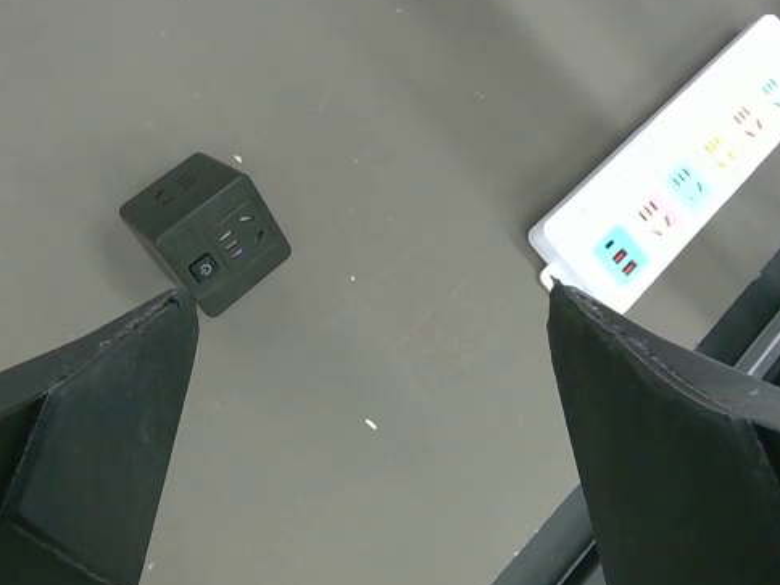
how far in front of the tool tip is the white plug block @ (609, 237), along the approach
18.3cm
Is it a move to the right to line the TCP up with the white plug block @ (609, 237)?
yep
